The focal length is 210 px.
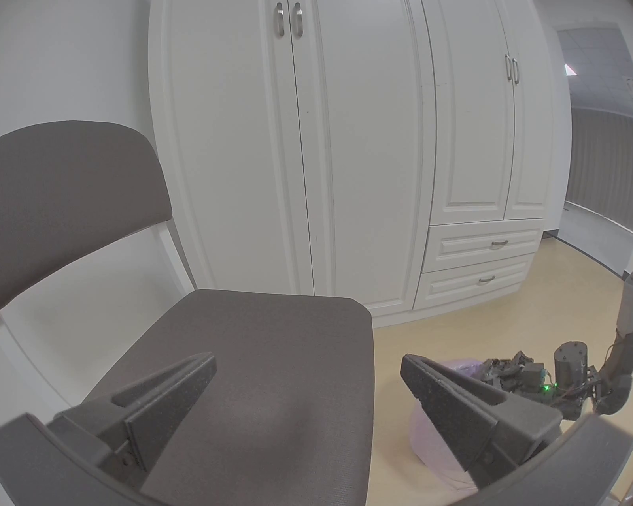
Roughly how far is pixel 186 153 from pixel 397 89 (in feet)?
1.94

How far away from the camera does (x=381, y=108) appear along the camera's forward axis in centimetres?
46.8

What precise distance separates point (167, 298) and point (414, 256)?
971mm

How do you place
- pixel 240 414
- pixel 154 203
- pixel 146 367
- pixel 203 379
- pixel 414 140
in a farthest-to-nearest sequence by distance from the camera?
pixel 414 140, pixel 154 203, pixel 146 367, pixel 240 414, pixel 203 379

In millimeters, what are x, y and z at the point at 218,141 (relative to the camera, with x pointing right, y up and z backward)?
(-248, 289, -455)

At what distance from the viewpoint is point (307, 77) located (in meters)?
0.42

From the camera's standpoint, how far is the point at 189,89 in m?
0.38

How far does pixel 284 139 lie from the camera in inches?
18.85

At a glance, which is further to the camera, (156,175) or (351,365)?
(156,175)

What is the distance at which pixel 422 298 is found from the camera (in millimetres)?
777

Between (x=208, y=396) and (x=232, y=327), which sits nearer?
(x=208, y=396)

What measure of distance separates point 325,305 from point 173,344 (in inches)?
9.85

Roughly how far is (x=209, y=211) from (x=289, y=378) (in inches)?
19.48

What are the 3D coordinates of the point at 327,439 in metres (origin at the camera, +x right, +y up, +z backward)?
(0.012, -0.171, -0.146)

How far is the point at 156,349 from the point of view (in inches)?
9.52

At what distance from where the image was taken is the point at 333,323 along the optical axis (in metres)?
0.29

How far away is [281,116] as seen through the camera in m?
0.45

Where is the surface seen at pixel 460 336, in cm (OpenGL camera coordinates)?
(60.9, -34.7, -72.5)

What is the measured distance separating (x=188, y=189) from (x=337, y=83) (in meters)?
0.48

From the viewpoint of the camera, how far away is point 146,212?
28.9 cm

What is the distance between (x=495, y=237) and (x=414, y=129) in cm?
57.0

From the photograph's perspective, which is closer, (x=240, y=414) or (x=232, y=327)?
(x=240, y=414)

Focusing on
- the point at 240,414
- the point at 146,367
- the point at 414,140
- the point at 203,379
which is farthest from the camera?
the point at 414,140
